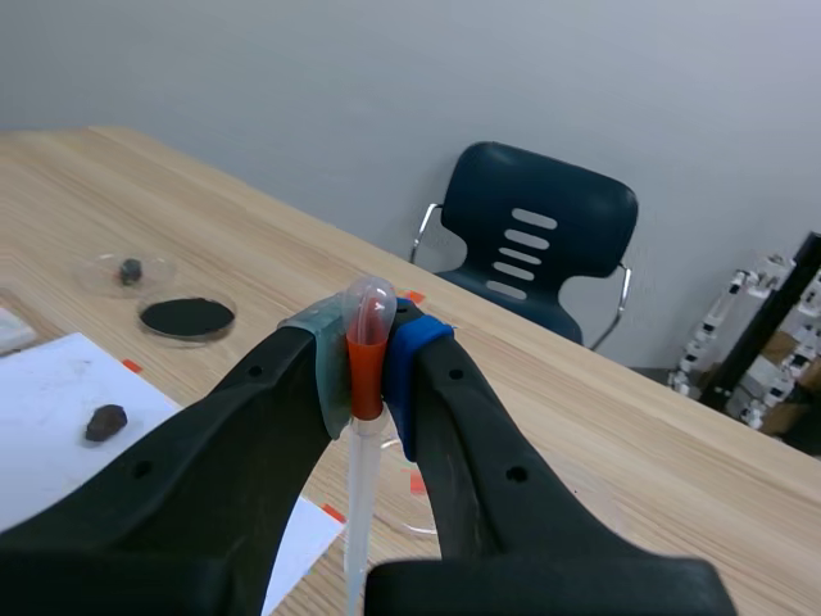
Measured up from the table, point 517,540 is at 10.4 inches.
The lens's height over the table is 12.2 inches.
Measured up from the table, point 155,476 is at 10.1 inches.
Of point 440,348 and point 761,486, point 761,486 is lower.
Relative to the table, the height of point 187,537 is 9.8 inches.
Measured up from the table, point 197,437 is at 10.1 inches.
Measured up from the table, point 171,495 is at 10.1 inches.
